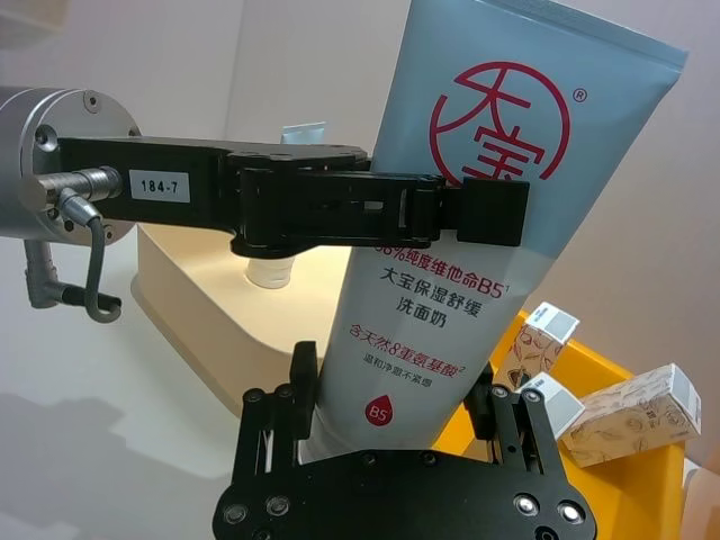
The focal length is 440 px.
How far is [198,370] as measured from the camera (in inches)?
13.61

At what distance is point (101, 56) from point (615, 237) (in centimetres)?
67.2

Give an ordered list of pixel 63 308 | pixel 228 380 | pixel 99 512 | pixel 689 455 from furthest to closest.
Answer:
pixel 689 455
pixel 63 308
pixel 228 380
pixel 99 512

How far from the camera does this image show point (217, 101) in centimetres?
75.3

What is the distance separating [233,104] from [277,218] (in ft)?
2.561

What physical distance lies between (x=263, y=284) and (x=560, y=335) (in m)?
0.296

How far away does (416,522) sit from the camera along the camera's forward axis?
10.4 cm

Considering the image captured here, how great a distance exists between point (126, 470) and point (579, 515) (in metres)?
0.266

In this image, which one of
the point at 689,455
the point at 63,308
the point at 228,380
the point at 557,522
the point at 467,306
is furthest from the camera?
the point at 689,455

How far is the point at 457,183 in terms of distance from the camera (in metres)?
0.119

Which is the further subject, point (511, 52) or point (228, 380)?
point (228, 380)

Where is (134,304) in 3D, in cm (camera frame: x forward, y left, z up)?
(39.4, 20.4, -3.1)

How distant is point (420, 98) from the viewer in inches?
4.47

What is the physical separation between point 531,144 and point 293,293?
1.312ft

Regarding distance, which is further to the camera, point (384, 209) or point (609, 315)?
point (609, 315)

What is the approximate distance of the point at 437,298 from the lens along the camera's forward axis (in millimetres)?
130

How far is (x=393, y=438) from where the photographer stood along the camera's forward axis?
150 millimetres

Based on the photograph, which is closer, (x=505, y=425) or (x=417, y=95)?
(x=417, y=95)

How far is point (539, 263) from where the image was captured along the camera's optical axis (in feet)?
0.390

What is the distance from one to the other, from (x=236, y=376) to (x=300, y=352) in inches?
6.77

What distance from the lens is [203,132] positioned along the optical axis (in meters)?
0.756

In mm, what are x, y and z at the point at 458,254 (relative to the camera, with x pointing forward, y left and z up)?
(125, -27, 4)

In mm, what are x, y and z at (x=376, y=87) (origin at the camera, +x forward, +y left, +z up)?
(596, -20, 247)
